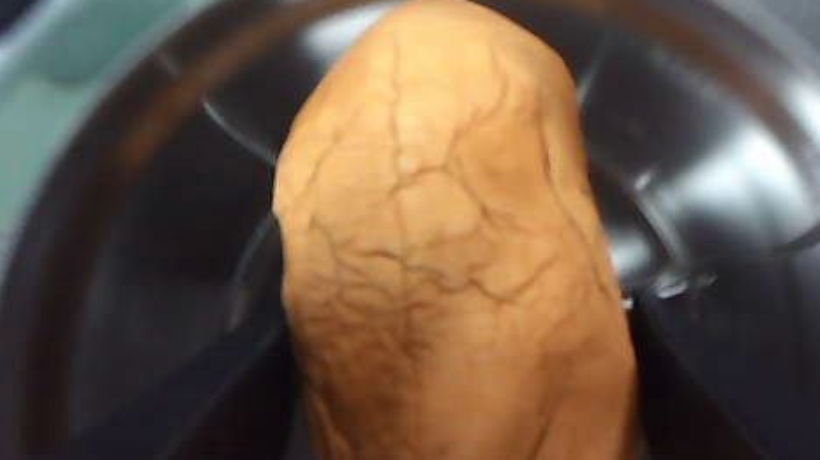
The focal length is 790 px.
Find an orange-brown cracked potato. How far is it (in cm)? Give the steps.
Position in the image: (447, 272)
Endpoints: (288, 317), (608, 253)
Size in the image = √((608 - 288)² + (317 - 253)²) = 326 px
Real size ≈ 4.6 cm
Distance = focal length · real size / size in the image = 790 · 4.6 / 326 = 11.1 cm
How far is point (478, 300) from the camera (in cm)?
10.6
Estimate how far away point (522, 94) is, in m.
0.115
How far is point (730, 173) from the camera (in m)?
0.145
